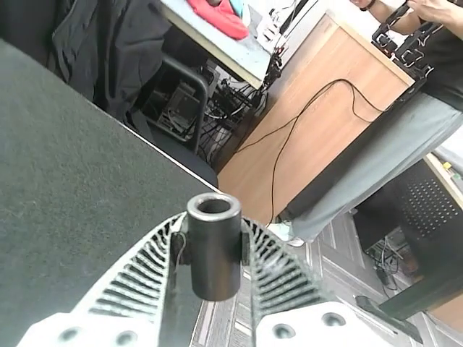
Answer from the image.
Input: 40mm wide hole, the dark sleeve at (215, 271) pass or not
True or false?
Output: true
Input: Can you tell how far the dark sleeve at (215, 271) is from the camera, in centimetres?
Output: 12.1cm
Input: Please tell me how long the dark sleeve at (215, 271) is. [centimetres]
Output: 4.2cm
